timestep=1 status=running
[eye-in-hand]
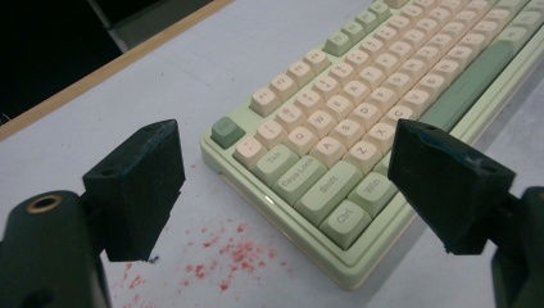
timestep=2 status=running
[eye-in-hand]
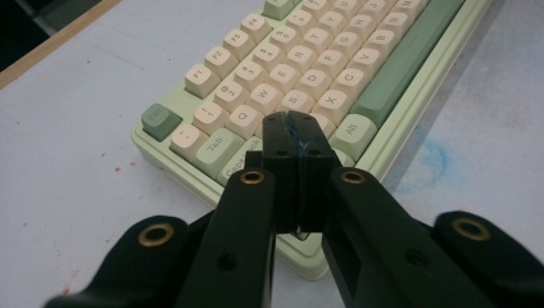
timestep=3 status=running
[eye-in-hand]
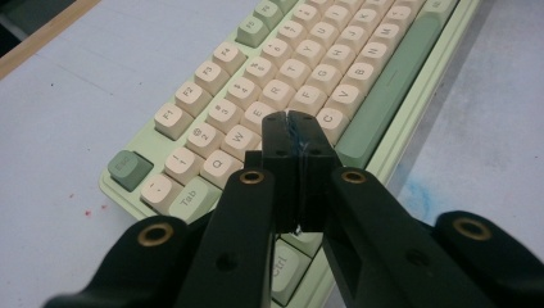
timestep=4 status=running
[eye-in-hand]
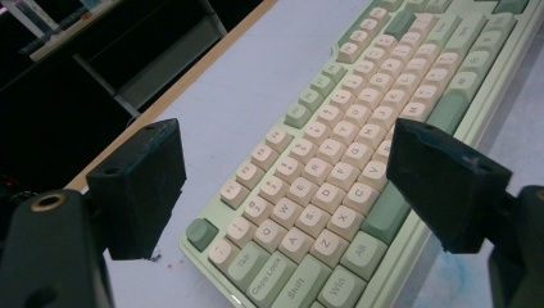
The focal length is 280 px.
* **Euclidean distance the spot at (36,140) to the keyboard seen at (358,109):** 1.769 metres.
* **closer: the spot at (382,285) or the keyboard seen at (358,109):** The spot at (382,285).
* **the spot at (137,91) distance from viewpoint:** 1.583 metres.
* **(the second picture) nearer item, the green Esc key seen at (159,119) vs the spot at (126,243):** The spot at (126,243).
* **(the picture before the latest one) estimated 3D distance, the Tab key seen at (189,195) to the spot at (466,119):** 0.166 metres.
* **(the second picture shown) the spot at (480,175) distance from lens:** 0.142 metres.
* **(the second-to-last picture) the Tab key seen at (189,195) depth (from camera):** 0.142 metres.
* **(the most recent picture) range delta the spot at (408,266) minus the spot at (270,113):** -0.160 metres.
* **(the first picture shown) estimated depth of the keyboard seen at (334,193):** 0.152 metres.
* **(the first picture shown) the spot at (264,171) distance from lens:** 0.170 metres.
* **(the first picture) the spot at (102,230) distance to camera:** 0.070 metres.
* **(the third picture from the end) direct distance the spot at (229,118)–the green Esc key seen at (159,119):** 0.042 metres.
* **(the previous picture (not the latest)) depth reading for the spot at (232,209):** 0.066 metres.
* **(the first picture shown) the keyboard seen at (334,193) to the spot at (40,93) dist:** 1.811 metres.
